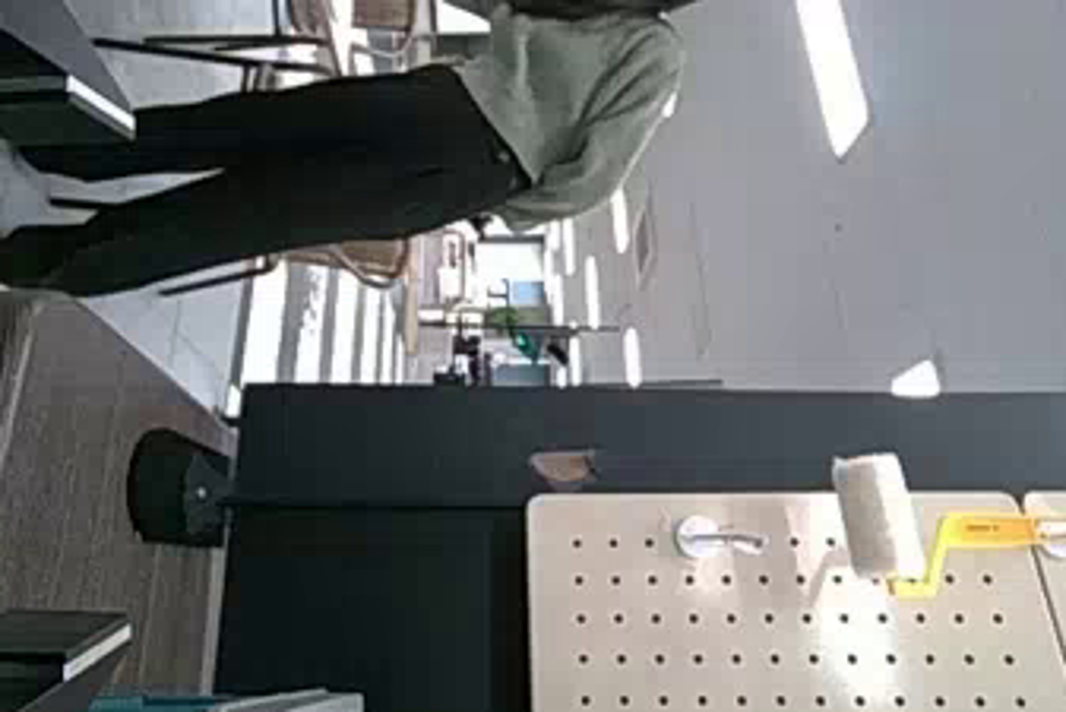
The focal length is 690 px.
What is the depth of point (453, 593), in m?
0.55
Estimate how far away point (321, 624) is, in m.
0.54
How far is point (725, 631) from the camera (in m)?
0.52
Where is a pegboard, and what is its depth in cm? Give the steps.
Position in the image: (732, 656)
Endpoints: (533, 626), (1051, 626)
Apparent span = 1051 − 533 = 518 px
Physical span ≈ 39.2 cm
Depth = focal length × physical span / apparent span = 690 × 39.2 / 518 = 52.2 cm
